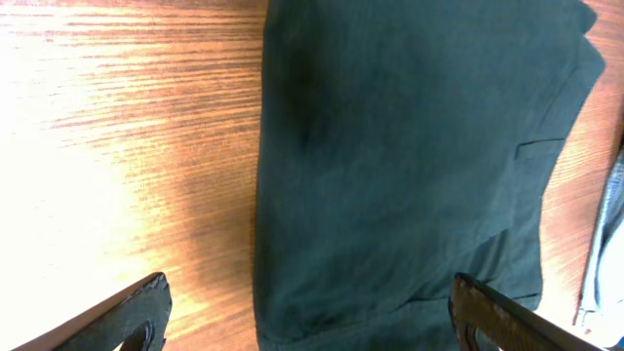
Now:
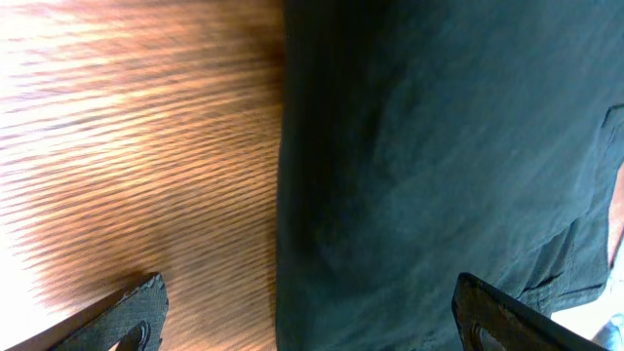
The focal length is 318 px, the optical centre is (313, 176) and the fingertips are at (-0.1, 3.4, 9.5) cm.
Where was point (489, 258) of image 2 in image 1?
[421, 254]
